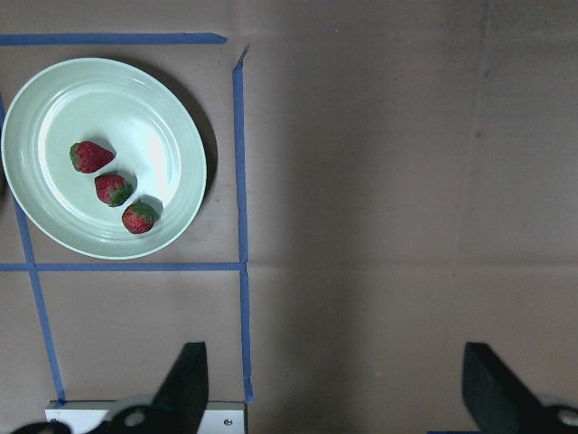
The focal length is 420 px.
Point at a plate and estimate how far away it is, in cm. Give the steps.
Pixel: (118, 100)
Edge pixels: (27, 82), (180, 235)
Size in the image = sqrt((180 - 27)^2 + (235 - 82)^2) = 216 px
Physical size: about 19.6 cm
Depth = focal length * physical size / size in the image = 420 * 19.6 / 216 = 38.1 cm
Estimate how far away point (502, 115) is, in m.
0.426
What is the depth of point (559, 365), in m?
0.525
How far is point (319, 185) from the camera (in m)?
0.444
